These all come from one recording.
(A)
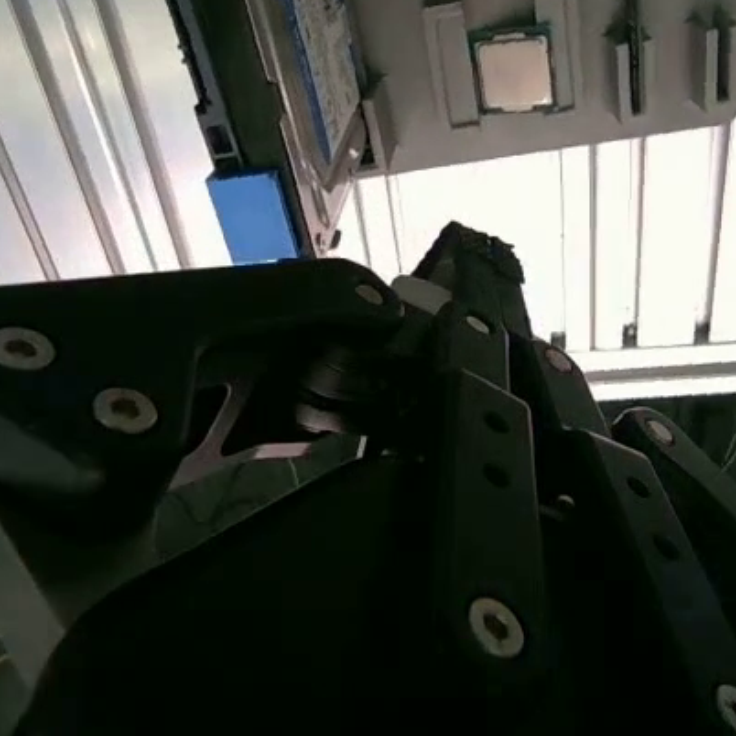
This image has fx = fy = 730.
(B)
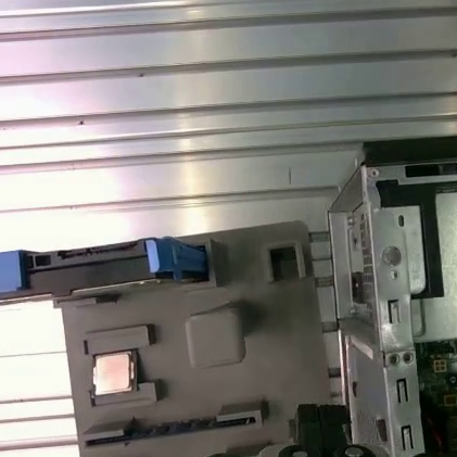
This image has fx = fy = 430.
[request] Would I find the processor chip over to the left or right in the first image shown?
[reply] right
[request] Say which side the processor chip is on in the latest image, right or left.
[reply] left
